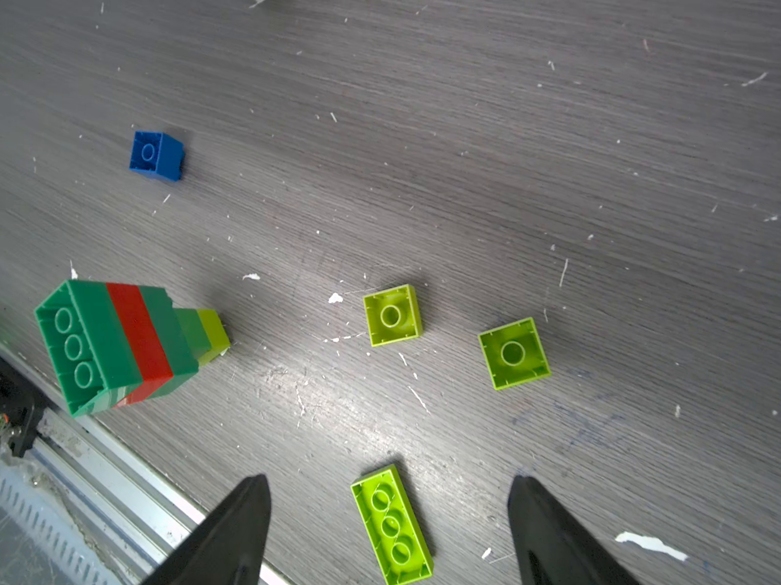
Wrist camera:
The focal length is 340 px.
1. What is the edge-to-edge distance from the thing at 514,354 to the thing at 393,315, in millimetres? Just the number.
36
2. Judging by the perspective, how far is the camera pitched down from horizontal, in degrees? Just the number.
72
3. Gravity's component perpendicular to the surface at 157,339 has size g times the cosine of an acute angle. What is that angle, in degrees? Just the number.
82
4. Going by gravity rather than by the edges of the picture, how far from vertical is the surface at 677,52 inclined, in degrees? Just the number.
90
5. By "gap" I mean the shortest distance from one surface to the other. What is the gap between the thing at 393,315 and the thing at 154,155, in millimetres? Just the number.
202
